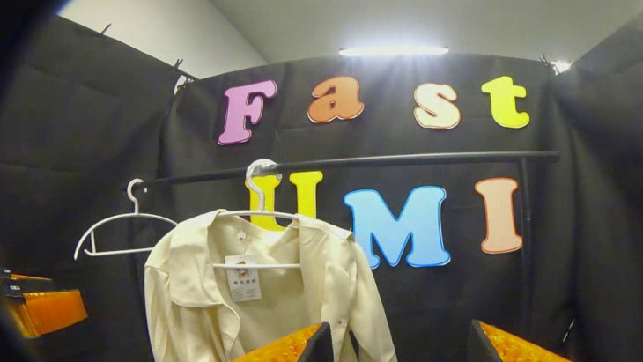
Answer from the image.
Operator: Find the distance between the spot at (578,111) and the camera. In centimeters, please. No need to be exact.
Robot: 70 cm
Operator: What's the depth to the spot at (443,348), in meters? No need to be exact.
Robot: 0.81 m
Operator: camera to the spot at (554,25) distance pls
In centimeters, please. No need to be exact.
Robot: 153 cm
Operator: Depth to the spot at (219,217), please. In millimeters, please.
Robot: 422 mm
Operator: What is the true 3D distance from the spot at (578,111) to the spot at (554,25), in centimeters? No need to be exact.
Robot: 192 cm
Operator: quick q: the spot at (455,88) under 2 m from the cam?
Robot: Yes
